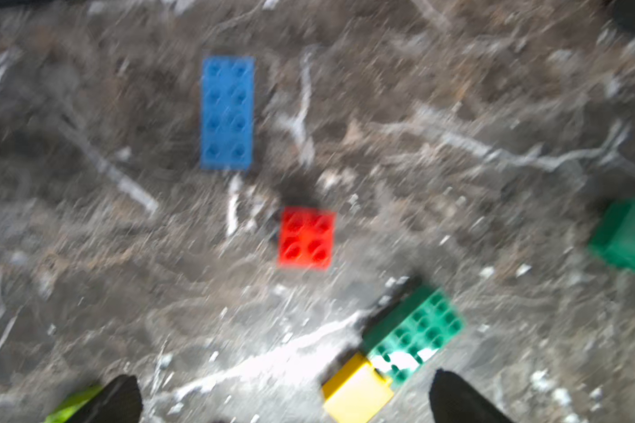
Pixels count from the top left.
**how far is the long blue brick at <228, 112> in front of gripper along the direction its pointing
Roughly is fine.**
5 in

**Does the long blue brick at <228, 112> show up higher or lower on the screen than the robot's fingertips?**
higher

